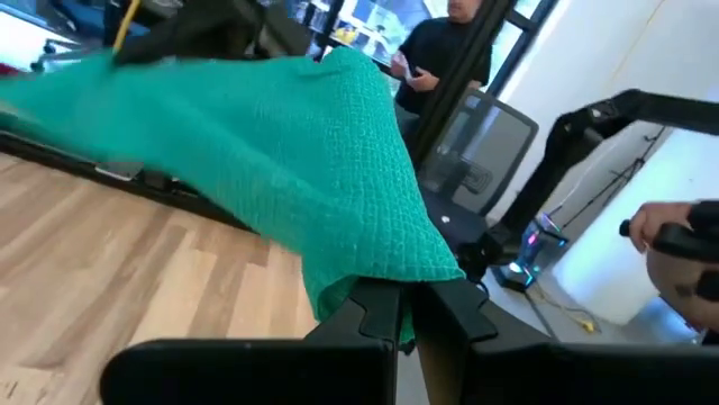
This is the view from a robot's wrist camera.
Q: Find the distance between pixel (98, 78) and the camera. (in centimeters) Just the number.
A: 21.4
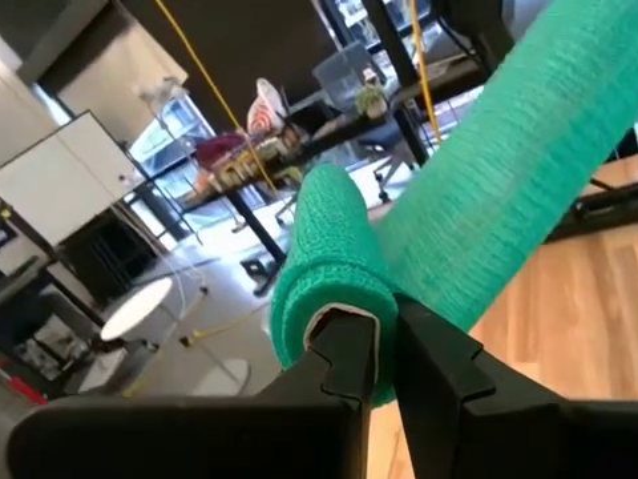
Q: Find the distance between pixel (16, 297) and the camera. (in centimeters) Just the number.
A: 321.2
